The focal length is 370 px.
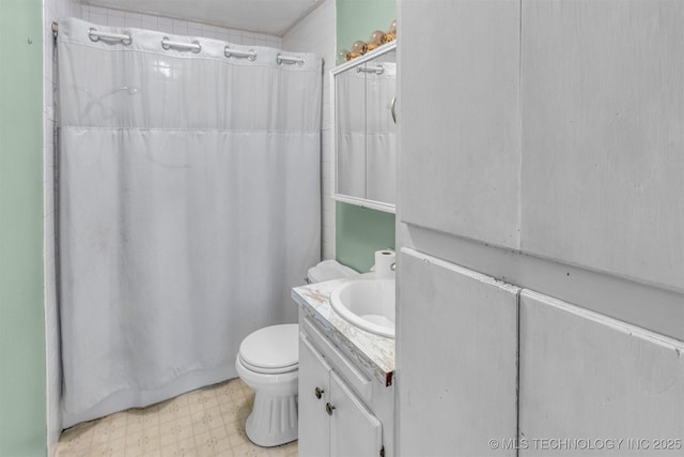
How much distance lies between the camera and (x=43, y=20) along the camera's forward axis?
1512 millimetres

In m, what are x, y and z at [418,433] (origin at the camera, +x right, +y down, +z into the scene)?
(0.16, 0.43, 0.77)

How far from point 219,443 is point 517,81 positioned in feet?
6.44

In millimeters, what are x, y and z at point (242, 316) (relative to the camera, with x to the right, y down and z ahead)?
(-610, 535, 2244)

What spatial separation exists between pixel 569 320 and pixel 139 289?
2049mm

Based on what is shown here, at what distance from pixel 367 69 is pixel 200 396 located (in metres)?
1.99

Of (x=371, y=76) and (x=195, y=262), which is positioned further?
(x=195, y=262)

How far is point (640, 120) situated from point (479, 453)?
554mm

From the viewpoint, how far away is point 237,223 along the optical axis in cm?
218

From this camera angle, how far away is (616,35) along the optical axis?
1.37 ft

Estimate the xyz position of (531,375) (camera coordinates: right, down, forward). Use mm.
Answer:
(277, 214, 538)

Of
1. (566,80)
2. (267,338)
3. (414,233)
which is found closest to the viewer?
(566,80)

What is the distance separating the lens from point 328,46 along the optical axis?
2189 mm

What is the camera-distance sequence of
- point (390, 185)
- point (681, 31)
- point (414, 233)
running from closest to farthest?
point (681, 31) → point (414, 233) → point (390, 185)

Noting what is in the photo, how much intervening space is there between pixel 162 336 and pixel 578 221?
212cm

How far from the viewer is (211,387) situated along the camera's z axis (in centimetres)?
222

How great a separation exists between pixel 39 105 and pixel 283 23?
160 cm

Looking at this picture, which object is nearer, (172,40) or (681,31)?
(681,31)

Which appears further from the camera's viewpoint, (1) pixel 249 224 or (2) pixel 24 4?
(1) pixel 249 224

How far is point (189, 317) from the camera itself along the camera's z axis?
2.11 meters

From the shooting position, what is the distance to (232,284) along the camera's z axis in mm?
2201

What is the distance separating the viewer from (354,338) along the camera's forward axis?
104cm

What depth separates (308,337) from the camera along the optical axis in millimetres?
1361
